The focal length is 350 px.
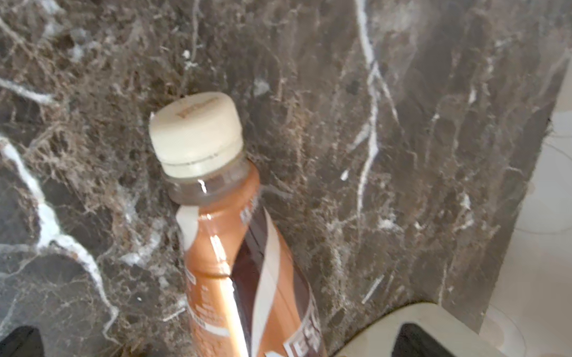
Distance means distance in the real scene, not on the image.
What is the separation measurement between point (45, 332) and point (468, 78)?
0.880 feet

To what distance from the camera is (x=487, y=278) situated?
43.3cm

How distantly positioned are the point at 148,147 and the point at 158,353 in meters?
0.12

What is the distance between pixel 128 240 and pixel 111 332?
0.165ft

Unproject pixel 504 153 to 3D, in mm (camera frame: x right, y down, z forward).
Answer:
(166, -21, 319)

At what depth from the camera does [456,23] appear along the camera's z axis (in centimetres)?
21.3

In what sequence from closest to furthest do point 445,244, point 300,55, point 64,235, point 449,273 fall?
point 64,235 → point 300,55 → point 445,244 → point 449,273

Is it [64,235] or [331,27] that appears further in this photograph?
[331,27]

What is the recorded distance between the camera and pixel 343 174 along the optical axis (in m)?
0.21

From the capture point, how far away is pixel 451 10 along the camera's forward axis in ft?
0.68

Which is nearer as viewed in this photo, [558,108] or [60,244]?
[60,244]

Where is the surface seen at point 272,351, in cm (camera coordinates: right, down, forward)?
(-0.7, 6.2, 14.5)

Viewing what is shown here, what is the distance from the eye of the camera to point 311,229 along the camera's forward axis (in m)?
0.22

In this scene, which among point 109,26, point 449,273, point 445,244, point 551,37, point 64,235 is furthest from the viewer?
point 449,273

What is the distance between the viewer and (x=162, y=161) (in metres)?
0.12

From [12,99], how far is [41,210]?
4.1 cm

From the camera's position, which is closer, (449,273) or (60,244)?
(60,244)

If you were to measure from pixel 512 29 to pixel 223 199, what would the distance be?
224 millimetres

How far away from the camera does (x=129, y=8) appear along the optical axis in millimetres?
107

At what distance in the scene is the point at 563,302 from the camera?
461 mm

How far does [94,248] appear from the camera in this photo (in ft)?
0.46

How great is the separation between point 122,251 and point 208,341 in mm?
51

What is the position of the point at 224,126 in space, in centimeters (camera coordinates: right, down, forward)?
(-2.1, -1.6, 11.6)
